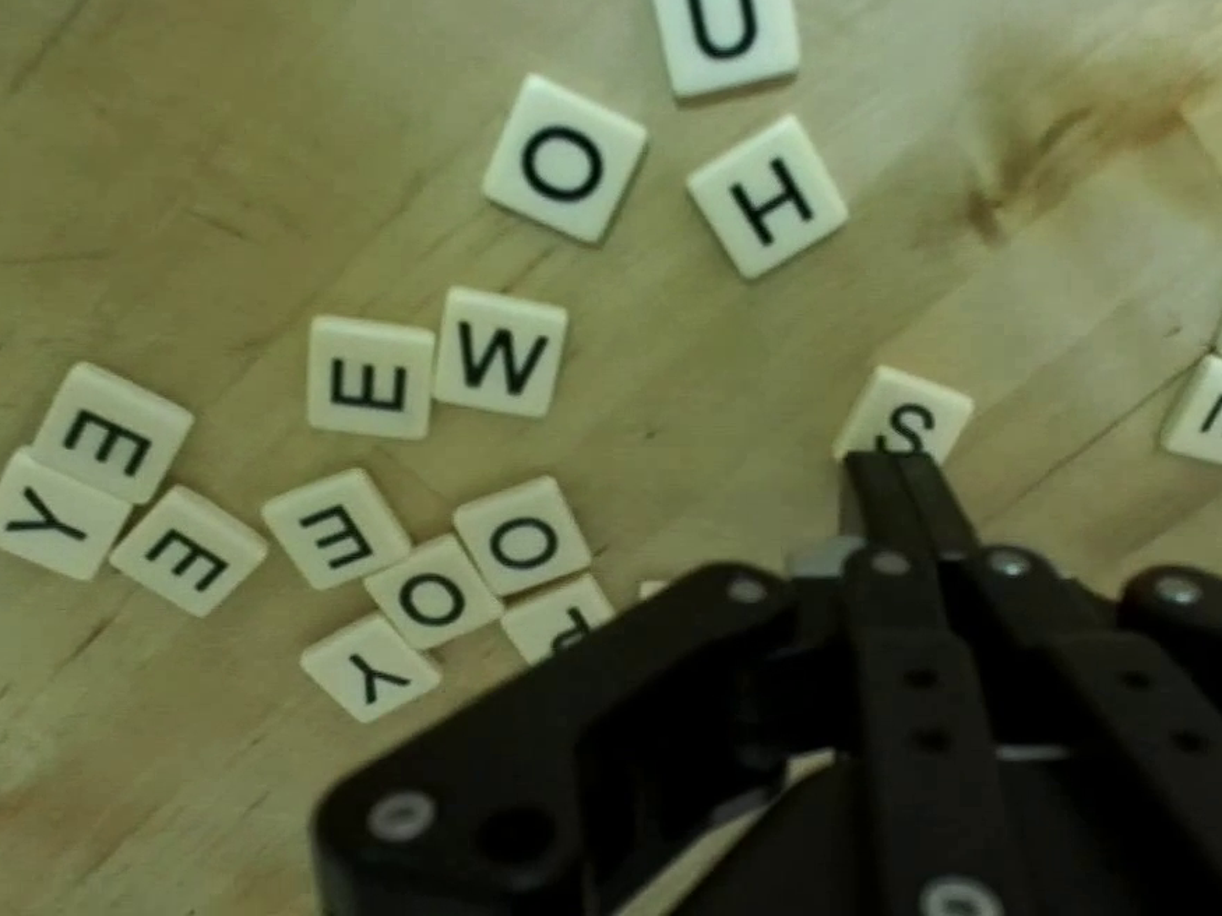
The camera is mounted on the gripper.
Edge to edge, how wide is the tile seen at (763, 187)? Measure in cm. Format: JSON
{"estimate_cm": 1.9}
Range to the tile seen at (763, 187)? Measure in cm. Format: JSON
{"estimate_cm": 15.1}
